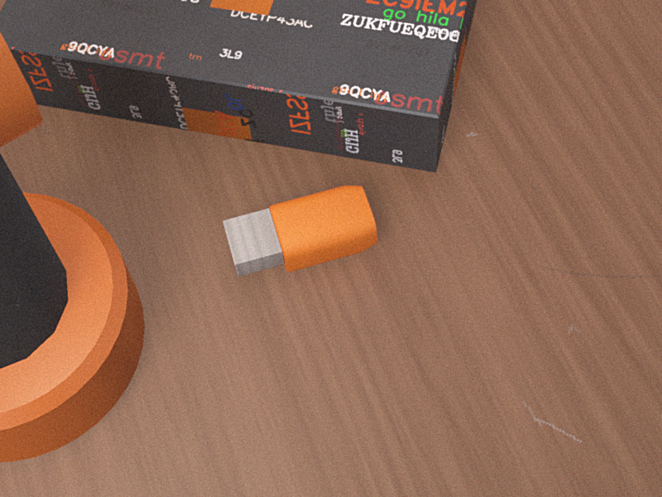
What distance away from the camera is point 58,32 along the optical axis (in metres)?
0.407

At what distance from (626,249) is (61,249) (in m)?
0.200

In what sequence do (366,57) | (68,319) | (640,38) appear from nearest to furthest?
(68,319) → (366,57) → (640,38)

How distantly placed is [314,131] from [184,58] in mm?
55

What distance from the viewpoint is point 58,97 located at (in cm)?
42.6

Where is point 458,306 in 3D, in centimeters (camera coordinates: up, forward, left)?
(-2.0, 37.9, -4.5)

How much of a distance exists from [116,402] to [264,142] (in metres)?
0.119

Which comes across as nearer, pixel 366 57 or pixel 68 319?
pixel 68 319

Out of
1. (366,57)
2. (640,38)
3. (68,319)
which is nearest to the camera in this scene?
(68,319)

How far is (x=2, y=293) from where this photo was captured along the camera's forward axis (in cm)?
31.0

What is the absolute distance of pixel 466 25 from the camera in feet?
1.376

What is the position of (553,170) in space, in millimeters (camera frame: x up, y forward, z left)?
(30, 406, -84)

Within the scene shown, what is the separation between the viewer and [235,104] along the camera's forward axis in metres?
0.401

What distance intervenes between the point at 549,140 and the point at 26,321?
20.8cm

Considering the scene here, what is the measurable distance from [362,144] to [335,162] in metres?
0.016

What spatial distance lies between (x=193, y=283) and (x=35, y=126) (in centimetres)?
13.2

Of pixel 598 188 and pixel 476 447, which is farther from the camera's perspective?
pixel 598 188

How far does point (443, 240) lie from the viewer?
1.289 feet

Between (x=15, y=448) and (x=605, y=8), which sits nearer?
(x=15, y=448)

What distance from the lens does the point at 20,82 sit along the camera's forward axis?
24.3cm

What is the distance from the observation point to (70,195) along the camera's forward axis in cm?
41.3

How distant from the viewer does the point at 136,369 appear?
1.227 feet

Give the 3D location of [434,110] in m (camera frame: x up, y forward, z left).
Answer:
(0.049, 0.378, -0.037)
